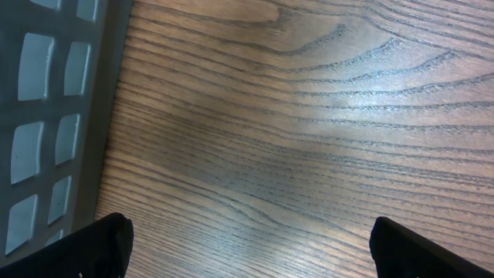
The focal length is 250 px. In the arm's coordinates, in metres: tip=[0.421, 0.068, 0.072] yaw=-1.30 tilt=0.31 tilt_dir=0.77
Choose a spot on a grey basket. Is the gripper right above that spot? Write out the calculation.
Grey basket: at (62, 35)
Spot straight below the gripper: (264, 169)
Offset right in the picture: about -0.083 m
Offset up in the picture: about 0.074 m
Picture right, in the arm's axes = (cos(yaw), sin(yaw)) = (cos(-1.30), sin(-1.30)) = (0.267, -0.964)
Picture up, in the arm's axes = (-sin(yaw), cos(yaw)) = (0.964, 0.267)
Move = offset right * picture right + offset up * picture up = -0.083 * (0.267, -0.964) + 0.074 * (0.964, 0.267) = (0.049, 0.100) m
Goal = tip + move = (0.421, 0.068) + (0.049, 0.100) = (0.470, 0.168) m
Length of the move = sqrt(0.049^2 + 0.100^2) = 0.111 m
Lined up (within 0.02 m)? 0.111 >= 0.02, so no
